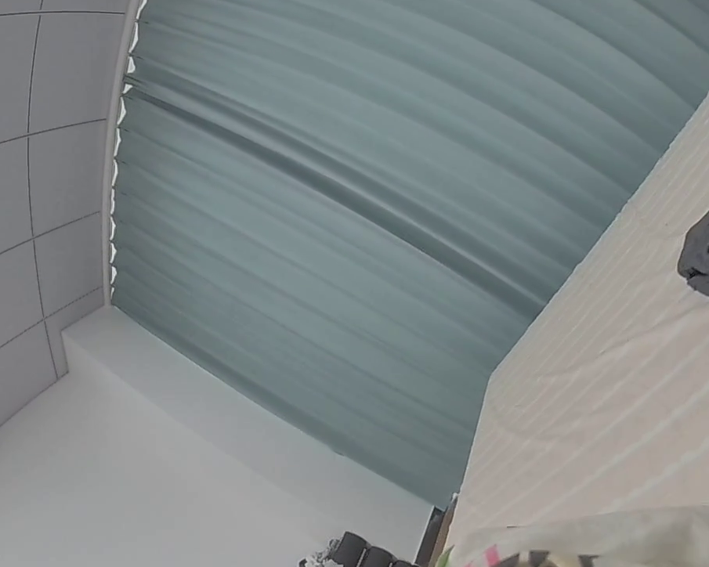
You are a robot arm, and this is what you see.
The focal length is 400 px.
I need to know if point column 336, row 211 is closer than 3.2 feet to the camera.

no

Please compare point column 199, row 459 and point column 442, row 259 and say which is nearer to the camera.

point column 442, row 259

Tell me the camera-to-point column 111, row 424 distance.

8.6 feet

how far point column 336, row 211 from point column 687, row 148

4.7 feet

